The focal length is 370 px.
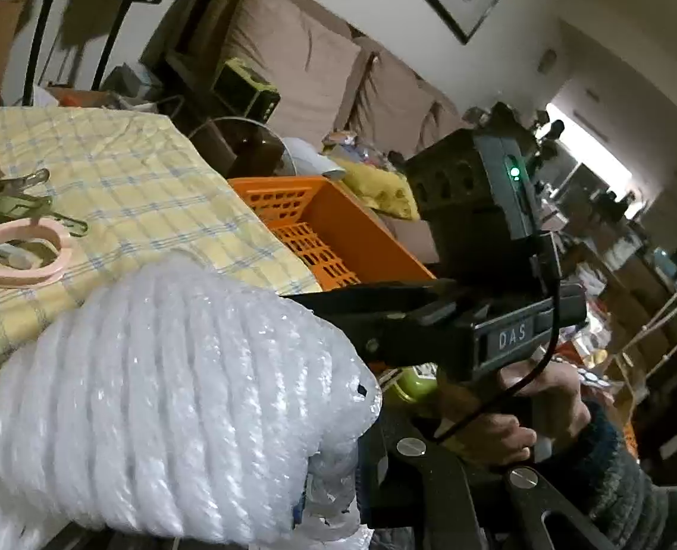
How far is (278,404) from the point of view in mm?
64

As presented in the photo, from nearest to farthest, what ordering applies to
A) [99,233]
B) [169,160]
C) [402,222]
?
[99,233] → [169,160] → [402,222]

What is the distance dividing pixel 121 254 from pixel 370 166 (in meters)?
1.033

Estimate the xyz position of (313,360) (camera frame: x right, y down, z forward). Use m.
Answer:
(-0.005, 0.018, 0.074)

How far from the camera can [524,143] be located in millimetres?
2782

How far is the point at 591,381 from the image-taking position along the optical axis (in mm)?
687

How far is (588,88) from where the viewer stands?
3175 millimetres

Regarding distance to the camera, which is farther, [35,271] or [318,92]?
[318,92]

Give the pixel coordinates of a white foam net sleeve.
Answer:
[165, 405]

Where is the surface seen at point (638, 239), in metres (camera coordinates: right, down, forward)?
(1.717, -0.214, 1.578)

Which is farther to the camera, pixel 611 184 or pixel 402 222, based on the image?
pixel 611 184

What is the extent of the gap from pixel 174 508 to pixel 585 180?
197.50 inches

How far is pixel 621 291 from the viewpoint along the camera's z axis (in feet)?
6.100

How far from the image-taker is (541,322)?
142 millimetres

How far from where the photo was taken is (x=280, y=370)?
6.8cm

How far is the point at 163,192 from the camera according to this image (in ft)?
1.061

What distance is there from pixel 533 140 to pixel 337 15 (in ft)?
7.501

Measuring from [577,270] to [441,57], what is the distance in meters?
1.491
